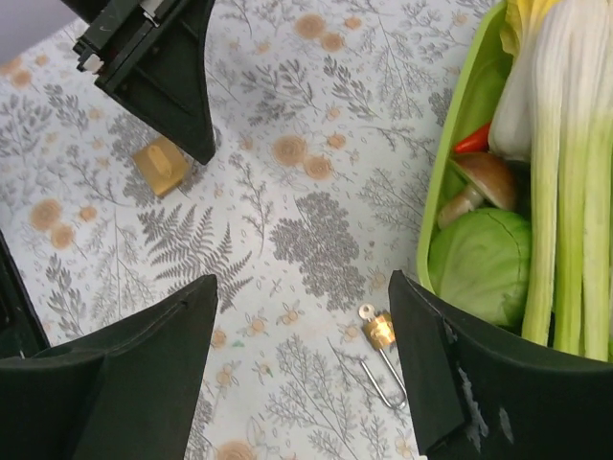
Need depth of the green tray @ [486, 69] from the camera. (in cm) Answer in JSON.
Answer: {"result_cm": 41.8}
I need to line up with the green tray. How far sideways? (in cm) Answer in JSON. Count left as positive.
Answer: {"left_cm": -20.1}
